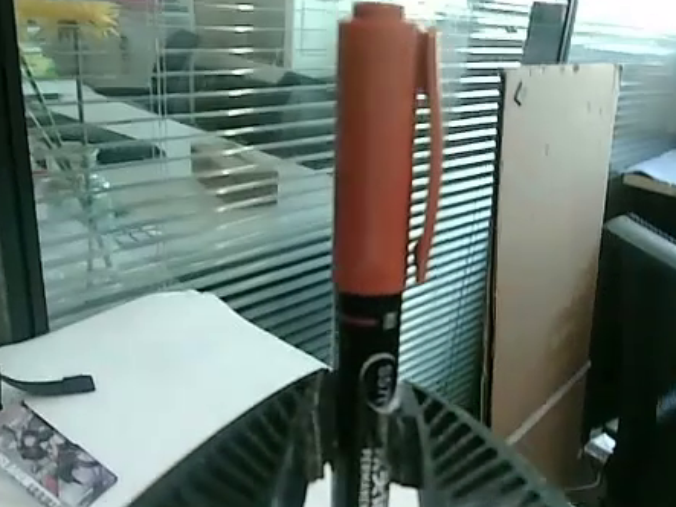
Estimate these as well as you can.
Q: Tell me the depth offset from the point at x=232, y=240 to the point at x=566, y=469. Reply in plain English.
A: Around 0.57 m, I think.
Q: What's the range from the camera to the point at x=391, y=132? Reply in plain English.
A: 0.11 m.
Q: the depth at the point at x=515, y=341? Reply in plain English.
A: 1.12 m or so.
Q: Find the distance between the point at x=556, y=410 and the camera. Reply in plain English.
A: I'd estimate 1.29 m.
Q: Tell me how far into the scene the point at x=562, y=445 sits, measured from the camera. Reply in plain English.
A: 1.35 m or so.
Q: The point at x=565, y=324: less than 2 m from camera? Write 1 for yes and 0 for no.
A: 1
